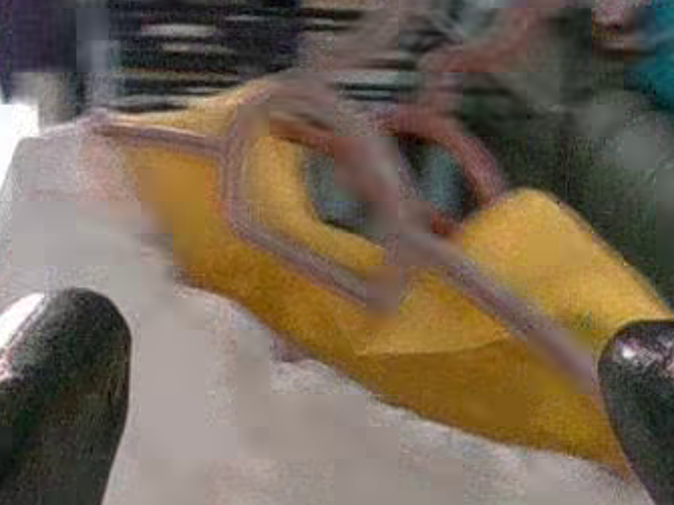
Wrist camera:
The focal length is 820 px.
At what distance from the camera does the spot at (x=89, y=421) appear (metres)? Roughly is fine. 0.09 metres
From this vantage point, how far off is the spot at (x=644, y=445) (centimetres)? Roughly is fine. 9 centimetres
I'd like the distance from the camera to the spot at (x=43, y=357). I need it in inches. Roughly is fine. 3 inches
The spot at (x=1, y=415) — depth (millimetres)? 70 millimetres
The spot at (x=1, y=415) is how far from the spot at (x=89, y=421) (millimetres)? 18 millimetres
